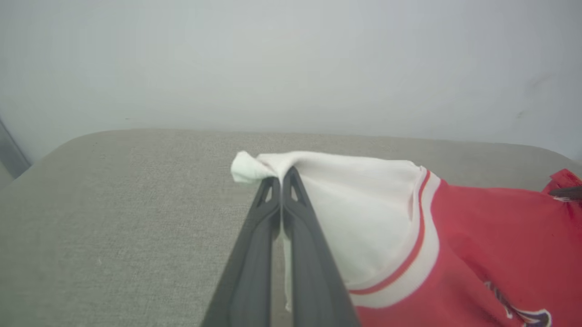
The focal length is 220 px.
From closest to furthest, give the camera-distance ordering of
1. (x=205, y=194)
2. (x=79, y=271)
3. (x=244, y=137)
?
(x=79, y=271), (x=205, y=194), (x=244, y=137)

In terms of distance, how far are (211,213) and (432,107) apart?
2.076ft

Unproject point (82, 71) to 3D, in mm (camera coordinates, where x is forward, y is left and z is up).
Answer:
(498, 476, 193)

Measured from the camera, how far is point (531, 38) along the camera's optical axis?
0.517 metres

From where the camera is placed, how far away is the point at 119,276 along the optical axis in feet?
0.638

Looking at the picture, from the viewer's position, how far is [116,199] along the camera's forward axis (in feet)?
0.869

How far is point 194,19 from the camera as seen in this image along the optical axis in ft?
1.487

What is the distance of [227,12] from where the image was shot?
450mm

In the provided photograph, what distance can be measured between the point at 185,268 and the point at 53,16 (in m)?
0.596

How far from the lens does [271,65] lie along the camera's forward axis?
0.515 meters

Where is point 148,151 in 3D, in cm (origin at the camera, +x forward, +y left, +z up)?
(35.4, 22.5, 0.6)

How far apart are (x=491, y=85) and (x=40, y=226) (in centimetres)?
93.5

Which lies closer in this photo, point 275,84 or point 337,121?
point 275,84

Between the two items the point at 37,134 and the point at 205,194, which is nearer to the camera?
the point at 205,194

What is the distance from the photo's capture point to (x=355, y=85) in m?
0.557

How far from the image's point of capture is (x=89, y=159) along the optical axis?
12.95 inches

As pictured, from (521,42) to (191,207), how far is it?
81.6 centimetres
